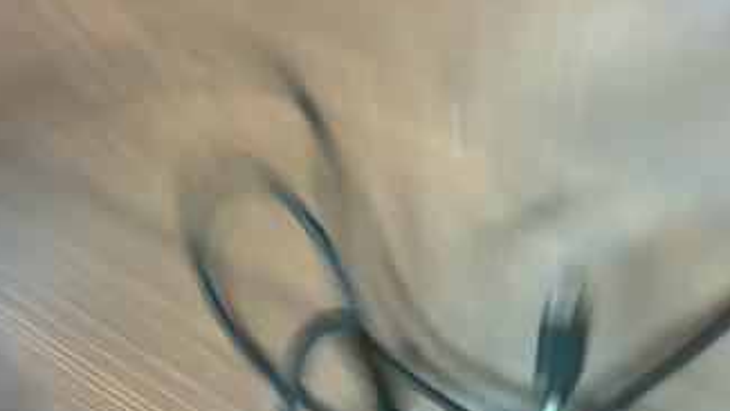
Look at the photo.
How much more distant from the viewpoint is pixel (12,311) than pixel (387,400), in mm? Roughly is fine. 78 mm
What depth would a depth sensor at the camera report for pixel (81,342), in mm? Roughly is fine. 298 mm
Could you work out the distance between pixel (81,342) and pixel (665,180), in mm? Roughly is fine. 228 mm
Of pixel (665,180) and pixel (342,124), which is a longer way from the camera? pixel (342,124)
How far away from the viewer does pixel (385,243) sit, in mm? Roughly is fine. 233 mm
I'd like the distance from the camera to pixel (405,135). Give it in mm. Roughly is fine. 227 mm
